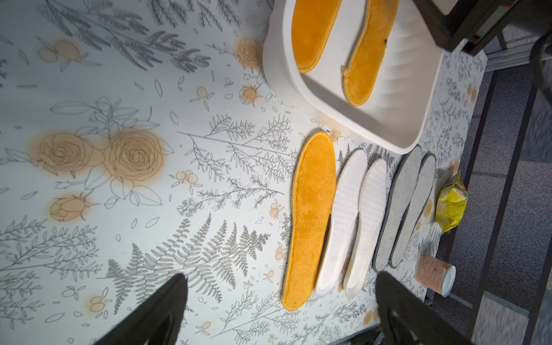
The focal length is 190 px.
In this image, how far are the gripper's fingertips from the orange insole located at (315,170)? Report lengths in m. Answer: 0.183m
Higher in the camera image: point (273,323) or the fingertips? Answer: the fingertips
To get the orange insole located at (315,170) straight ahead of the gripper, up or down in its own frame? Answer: down
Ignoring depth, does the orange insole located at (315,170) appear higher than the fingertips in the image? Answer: yes
